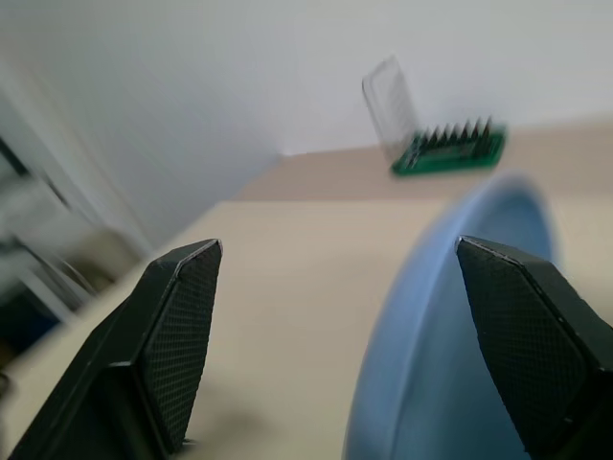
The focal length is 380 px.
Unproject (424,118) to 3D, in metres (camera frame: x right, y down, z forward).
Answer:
(0.207, -0.190, 0.643)

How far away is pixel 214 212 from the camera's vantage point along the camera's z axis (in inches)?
30.86

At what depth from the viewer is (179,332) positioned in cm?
7.0

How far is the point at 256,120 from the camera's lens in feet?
2.82

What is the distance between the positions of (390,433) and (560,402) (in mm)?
39

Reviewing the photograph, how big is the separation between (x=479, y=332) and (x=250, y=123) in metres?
0.84

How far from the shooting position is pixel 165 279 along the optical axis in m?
0.07

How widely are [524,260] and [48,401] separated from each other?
0.284 feet

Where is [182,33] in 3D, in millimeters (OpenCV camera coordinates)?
(-260, -426, 813)

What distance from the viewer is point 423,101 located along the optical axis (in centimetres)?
62.5

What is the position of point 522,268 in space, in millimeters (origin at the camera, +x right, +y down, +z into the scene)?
(43, 8, 74)

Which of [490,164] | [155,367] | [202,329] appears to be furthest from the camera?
[490,164]

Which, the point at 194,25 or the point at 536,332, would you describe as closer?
the point at 536,332

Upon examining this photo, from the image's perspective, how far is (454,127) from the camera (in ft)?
2.00

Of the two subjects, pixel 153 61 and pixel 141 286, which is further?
pixel 153 61

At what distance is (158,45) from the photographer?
2.841ft

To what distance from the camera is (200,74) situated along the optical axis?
857 mm

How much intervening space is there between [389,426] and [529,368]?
3.6cm

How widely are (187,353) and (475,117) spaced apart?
63.2 cm

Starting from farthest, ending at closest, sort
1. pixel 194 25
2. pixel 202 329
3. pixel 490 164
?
pixel 194 25 → pixel 490 164 → pixel 202 329

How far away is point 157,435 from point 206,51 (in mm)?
876

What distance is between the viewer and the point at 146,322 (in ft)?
0.20

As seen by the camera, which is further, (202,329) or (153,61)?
(153,61)
